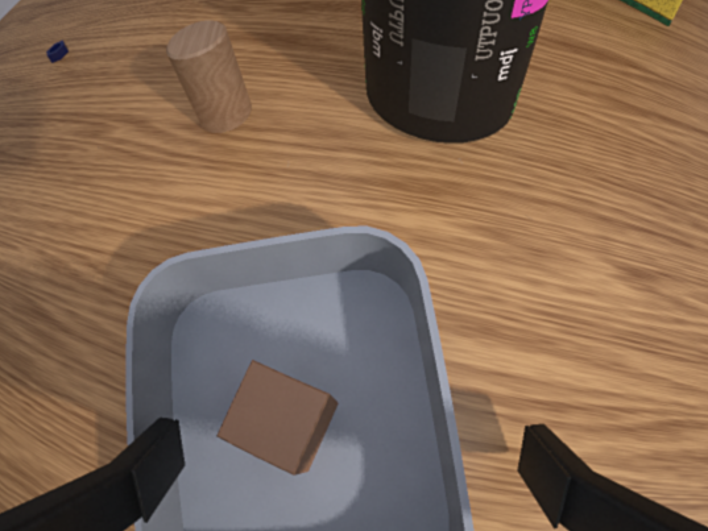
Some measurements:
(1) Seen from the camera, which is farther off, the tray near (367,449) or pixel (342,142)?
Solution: Pixel (342,142).
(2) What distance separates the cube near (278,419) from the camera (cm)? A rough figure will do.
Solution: Approximately 12cm.
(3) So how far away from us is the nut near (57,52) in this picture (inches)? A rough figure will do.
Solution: Approximately 10in.
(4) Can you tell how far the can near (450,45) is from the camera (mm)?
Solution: Approximately 134mm.
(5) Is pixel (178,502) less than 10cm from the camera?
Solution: No.
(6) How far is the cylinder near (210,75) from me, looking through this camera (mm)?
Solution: Approximately 166mm.
